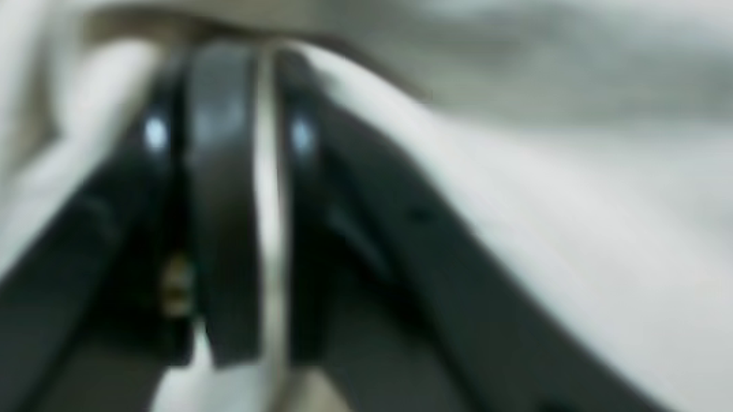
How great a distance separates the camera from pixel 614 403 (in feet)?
0.212

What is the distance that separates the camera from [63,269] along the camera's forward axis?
7.4cm

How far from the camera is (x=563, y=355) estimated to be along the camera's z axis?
0.228 ft

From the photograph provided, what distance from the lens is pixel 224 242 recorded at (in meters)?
0.096

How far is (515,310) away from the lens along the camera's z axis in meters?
0.074
